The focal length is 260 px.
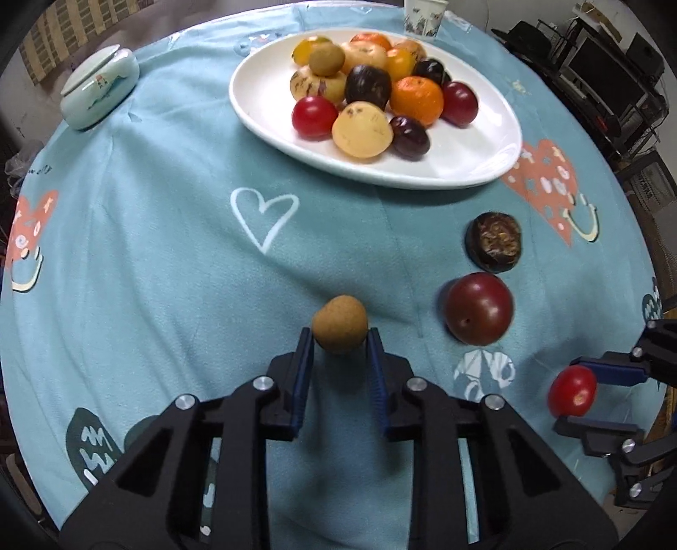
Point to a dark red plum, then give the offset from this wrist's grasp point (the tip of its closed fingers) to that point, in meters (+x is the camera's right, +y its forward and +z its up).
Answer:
[479, 307], offset (0.068, -0.020, 0.016)

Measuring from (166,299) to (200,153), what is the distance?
112 millimetres

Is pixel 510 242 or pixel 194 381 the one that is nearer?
pixel 194 381

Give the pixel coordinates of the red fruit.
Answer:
[572, 390]

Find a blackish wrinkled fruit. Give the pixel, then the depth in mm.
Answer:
[493,242], 137 mm

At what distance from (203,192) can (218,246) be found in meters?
0.044

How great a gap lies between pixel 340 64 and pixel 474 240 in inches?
5.99

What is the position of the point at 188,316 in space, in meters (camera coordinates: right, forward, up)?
(-0.085, 0.128, -0.027)

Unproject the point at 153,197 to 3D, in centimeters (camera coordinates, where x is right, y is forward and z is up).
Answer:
(-13.6, 15.1, 5.2)

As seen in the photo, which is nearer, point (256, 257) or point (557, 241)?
point (256, 257)

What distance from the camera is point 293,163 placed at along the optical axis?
0.166 metres

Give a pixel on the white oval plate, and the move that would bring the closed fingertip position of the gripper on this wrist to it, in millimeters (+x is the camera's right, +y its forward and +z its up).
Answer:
[465,160], offset (99, 42, 118)

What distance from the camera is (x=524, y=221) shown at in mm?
166

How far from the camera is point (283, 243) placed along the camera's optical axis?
144 mm

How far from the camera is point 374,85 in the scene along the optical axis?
0.487 feet

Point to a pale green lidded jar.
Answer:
[99,86]

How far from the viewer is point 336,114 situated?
0.152 m

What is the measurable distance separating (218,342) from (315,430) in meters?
0.069

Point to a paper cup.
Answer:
[424,16]

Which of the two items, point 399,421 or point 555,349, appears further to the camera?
point 555,349

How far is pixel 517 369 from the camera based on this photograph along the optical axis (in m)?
0.130

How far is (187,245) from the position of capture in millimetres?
141

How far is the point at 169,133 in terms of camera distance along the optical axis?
0.567ft
